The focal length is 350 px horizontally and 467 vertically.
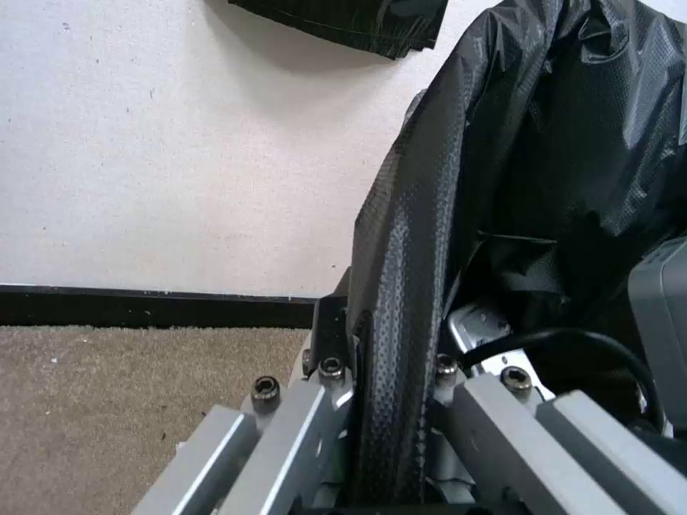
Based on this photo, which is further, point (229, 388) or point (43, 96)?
point (229, 388)

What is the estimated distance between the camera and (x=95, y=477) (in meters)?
0.419

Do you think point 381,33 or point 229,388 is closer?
point 381,33

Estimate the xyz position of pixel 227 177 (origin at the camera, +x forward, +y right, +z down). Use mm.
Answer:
(477, -157, -87)

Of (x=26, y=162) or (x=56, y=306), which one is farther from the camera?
(x=56, y=306)

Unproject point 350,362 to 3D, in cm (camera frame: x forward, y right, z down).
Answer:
(11.0, 0.2, 2.4)

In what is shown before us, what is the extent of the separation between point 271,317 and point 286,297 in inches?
1.58

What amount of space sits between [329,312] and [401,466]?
48mm

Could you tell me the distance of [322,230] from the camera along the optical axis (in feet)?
1.845

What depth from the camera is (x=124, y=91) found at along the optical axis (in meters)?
0.392

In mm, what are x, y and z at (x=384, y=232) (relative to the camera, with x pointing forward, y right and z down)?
(110, 13, -7)

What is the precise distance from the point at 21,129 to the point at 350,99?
1.243 feet

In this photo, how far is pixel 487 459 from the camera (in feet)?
0.267

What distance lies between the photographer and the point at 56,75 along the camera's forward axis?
0.367 metres

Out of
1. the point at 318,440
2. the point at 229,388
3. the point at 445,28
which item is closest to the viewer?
the point at 318,440

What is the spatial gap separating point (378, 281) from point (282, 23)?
36.9 centimetres

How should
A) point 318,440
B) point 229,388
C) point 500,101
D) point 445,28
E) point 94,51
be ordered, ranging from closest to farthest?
point 318,440, point 500,101, point 94,51, point 445,28, point 229,388

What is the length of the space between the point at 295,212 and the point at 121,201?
23.2cm

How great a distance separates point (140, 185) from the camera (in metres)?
0.451

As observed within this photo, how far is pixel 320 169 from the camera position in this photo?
50.8 cm

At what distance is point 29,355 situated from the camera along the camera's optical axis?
479 mm

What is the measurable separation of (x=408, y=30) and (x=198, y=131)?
0.274m

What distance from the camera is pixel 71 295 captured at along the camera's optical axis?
49.6cm
